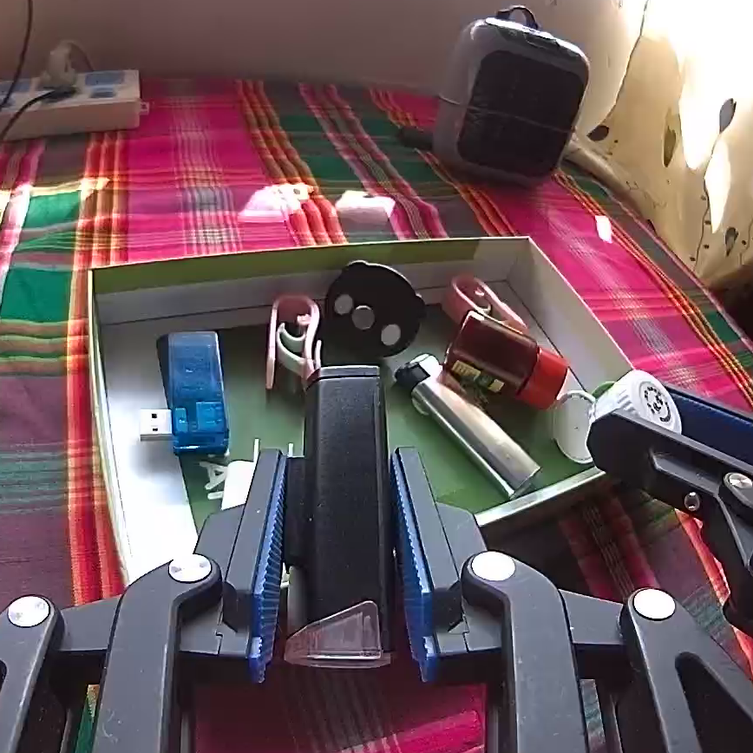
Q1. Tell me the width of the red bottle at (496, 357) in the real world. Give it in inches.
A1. 1.2 in.

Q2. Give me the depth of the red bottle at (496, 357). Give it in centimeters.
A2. 23.5 cm.

